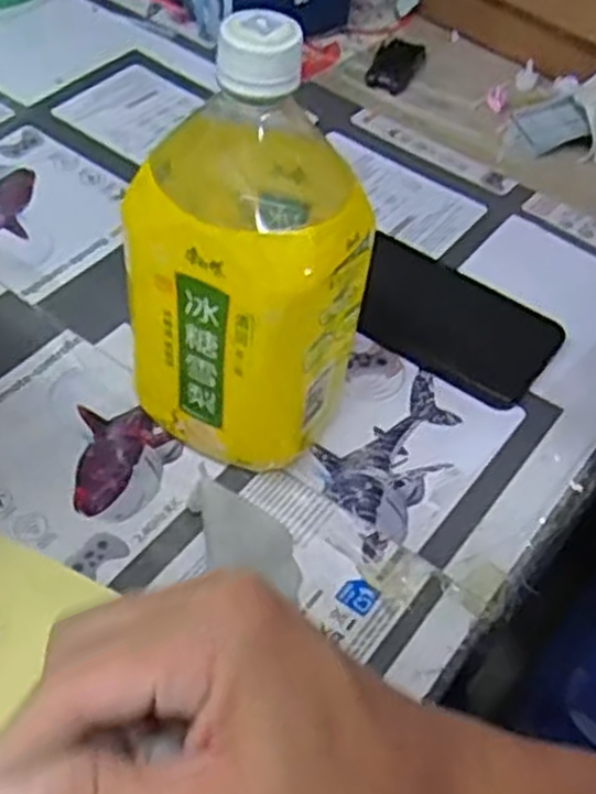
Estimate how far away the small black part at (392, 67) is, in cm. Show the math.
Opposite edges: (416, 43), (392, 95)
Real size ~ 4.5 cm
Apparent size = sqrt((416 - 392)**2 + (95 - 43)**2) = 57 px
Focal length ~ 880 px
Distance = focal length * real size / apparent size = 880 * 4.5 / 57 = 69.5 cm
